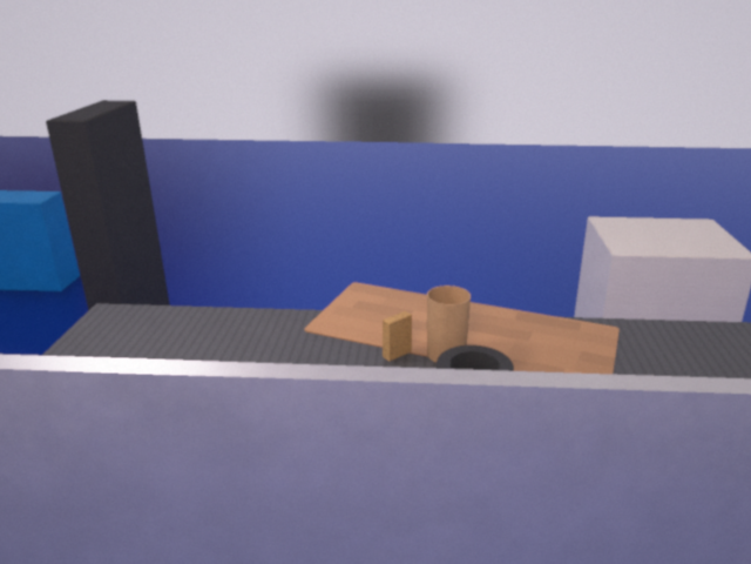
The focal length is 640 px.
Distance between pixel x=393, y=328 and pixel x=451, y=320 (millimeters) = 95
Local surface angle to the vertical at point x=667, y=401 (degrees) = 0
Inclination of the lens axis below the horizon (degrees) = 25
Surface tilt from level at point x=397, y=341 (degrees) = 90
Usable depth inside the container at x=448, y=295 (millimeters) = 108
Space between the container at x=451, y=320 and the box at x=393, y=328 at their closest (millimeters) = 24
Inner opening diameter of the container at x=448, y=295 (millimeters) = 67
